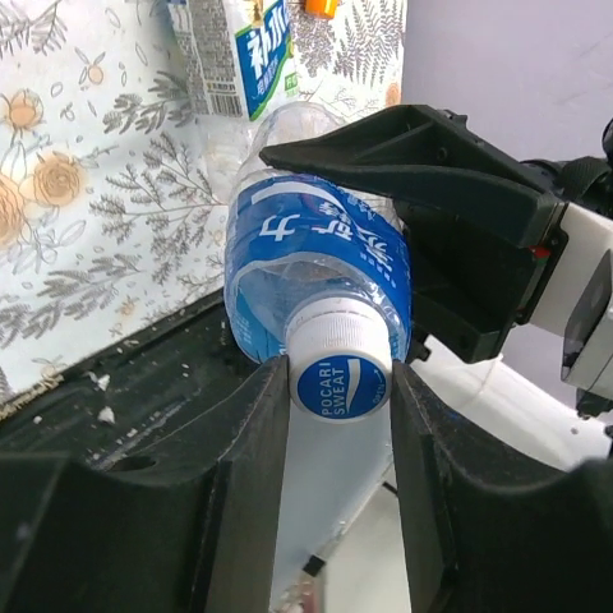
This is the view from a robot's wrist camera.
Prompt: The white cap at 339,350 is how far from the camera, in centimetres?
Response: About 13.4 centimetres

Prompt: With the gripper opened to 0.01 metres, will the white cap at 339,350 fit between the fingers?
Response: Nope

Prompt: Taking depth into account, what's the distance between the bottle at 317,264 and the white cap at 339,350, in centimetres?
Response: About 3.6 centimetres

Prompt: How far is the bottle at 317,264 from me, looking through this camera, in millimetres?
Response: About 159 millimetres

